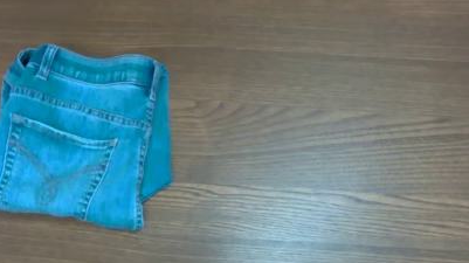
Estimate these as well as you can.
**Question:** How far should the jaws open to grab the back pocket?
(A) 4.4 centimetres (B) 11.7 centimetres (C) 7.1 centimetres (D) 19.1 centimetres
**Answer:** B

